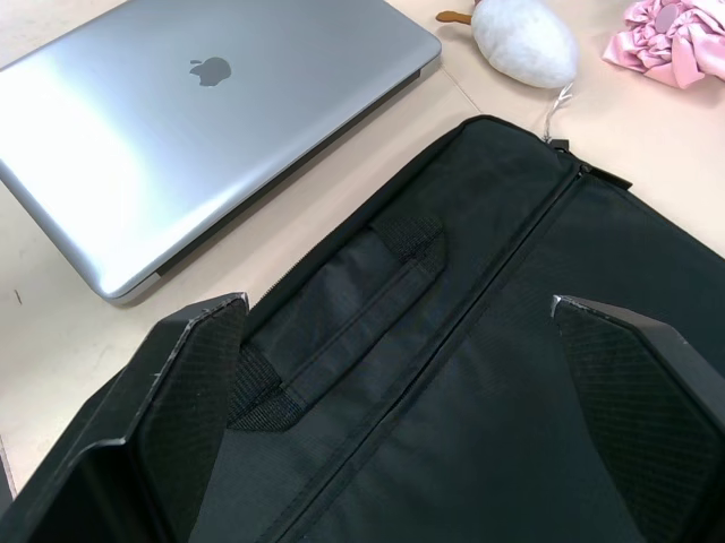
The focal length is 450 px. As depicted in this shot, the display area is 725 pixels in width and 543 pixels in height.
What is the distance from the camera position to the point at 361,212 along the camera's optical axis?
0.930 feet

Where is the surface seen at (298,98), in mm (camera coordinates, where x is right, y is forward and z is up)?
(-50, 322, 127)

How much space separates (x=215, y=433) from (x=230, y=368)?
14mm

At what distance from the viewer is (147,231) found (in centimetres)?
27.4

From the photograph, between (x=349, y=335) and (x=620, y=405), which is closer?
(x=620, y=405)

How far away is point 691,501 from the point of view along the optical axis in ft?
0.204

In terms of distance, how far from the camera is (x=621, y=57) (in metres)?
0.391

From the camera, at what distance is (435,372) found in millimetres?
240

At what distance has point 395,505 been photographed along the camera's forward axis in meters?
0.212

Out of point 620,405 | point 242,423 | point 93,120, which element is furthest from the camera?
point 93,120

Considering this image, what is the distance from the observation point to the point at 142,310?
0.886 ft

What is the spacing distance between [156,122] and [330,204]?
0.444 ft

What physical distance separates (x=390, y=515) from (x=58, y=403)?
0.634ft

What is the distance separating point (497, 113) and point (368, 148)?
11.2 cm

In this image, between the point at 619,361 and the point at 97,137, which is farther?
the point at 97,137

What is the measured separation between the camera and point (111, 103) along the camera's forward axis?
1.047 feet

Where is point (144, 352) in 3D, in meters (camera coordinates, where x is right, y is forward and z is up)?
(-0.035, 0.069, -0.013)

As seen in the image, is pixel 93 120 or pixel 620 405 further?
pixel 93 120

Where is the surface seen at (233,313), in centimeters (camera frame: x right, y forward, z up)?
(-2.7, 9.1, -0.8)

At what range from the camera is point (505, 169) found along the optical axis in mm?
300

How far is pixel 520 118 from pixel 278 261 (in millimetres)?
227

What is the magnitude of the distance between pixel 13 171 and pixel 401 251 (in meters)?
0.270

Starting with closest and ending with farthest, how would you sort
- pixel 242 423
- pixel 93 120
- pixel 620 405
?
1. pixel 620 405
2. pixel 242 423
3. pixel 93 120
